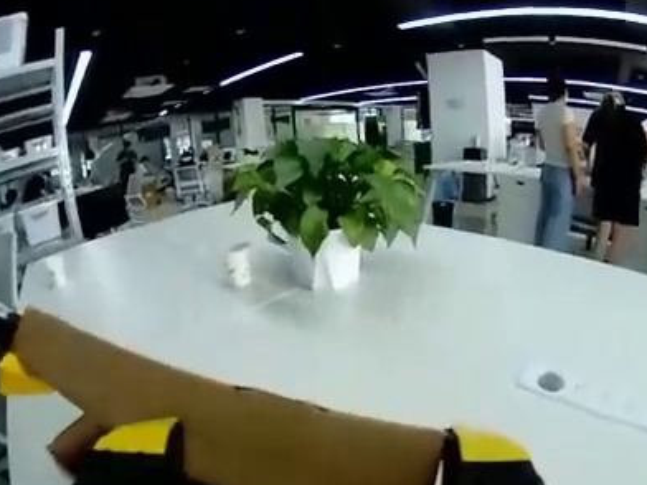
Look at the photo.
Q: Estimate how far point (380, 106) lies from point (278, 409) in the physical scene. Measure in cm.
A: 635.5 cm
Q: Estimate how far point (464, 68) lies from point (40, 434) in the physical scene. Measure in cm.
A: 601.9 cm
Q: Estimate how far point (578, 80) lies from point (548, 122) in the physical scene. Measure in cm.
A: 420.8 cm
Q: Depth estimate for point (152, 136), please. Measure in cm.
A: 558.1 cm
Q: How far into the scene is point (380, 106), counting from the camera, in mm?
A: 5850 mm
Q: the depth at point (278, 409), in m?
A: 0.106 m
